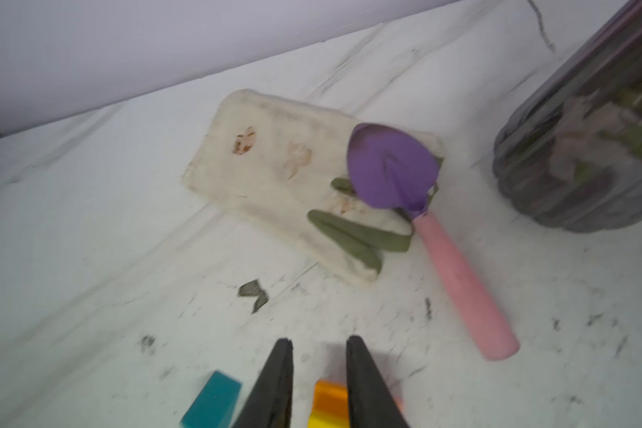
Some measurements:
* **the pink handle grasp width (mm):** 23
